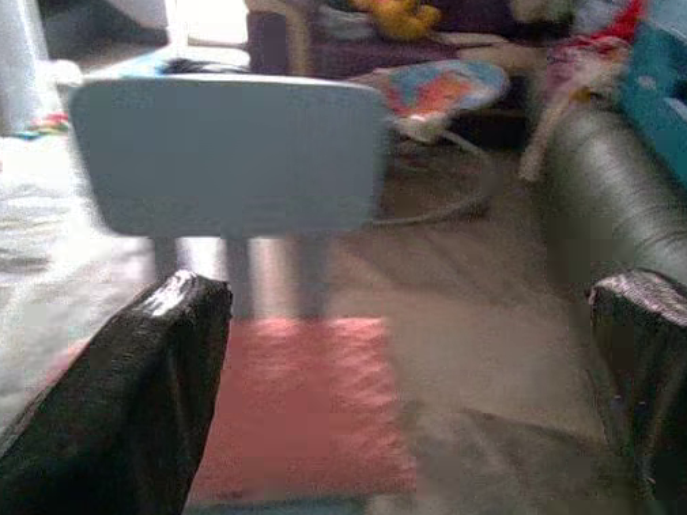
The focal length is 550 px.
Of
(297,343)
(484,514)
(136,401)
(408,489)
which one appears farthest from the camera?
(484,514)

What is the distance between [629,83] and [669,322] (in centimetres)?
116.7

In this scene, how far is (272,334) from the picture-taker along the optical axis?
26.27 inches

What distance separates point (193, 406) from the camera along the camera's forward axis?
8.4 centimetres

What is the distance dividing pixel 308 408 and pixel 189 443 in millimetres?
518

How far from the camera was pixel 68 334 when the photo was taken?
117.9 centimetres

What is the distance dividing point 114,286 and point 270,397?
85.2cm

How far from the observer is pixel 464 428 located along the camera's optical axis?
992mm

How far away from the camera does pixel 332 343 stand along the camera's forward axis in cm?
66.4

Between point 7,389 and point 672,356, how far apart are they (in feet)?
3.966

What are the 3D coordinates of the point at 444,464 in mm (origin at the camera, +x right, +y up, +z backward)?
(173, -353, -935)

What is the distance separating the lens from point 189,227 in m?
0.669

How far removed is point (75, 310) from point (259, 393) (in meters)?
0.813

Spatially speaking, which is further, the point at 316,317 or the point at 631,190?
the point at 631,190

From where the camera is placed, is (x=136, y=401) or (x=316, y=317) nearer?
(x=136, y=401)

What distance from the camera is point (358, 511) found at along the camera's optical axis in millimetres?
554

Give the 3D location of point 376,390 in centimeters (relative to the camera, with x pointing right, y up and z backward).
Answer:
(3.7, -14.8, -61.6)

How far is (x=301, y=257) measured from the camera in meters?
0.697

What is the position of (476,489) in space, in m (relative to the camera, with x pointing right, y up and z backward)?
(0.220, -0.383, -0.898)

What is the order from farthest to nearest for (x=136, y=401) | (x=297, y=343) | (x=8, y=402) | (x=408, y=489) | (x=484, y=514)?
(x=8, y=402) > (x=484, y=514) > (x=297, y=343) > (x=408, y=489) > (x=136, y=401)

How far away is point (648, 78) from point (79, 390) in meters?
1.135

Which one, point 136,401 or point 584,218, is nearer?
point 136,401

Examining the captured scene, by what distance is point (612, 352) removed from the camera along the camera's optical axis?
0.307 feet
